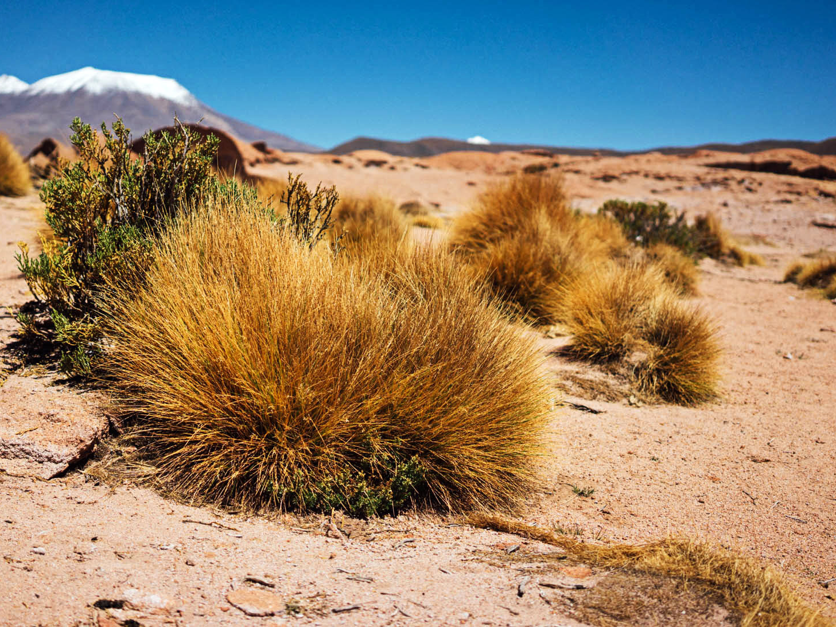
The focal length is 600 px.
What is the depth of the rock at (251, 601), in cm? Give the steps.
Edge pixels: (226, 599), (284, 605)
Physical size ≈ 18.4 cm
Apparent size = sqrt((284 - 226)^2 + (605 - 599)^2) = 58 px
Distance = focal length * physical size / apparent size = 600 * 18.4 / 58 = 190.3 cm
